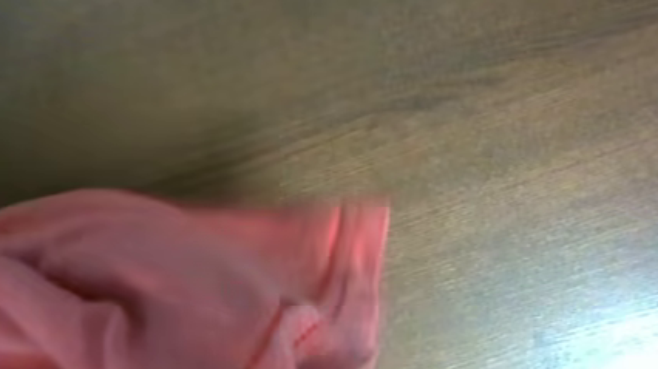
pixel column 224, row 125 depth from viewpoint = 0.380 meters.
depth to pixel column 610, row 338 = 0.349 meters.
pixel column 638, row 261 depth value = 0.358 meters.
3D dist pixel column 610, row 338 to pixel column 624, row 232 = 0.072 meters.
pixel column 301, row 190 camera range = 0.370 meters.
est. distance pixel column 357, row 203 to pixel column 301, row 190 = 0.041 meters.
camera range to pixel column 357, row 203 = 0.368 meters.
